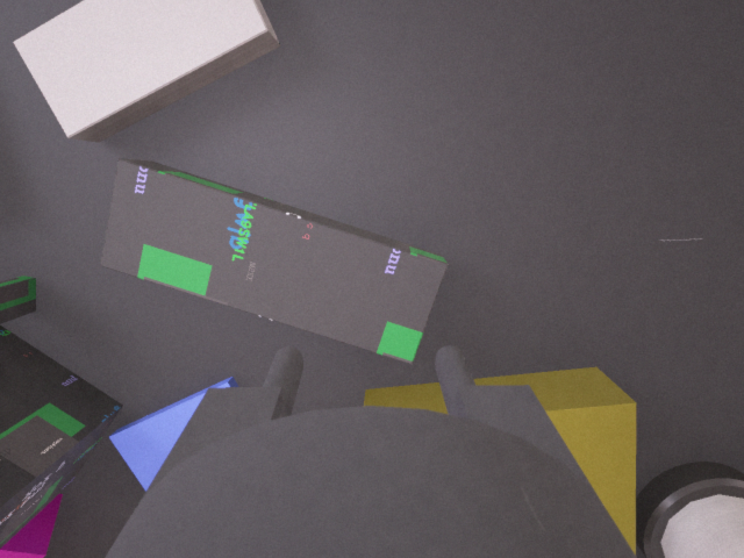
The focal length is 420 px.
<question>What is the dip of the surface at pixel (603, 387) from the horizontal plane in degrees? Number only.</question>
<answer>90</answer>
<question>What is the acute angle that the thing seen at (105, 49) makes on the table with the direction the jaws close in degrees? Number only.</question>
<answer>24</answer>
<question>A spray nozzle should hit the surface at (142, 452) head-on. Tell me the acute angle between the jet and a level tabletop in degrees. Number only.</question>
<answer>90</answer>
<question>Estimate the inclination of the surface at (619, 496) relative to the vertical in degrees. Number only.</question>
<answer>90</answer>
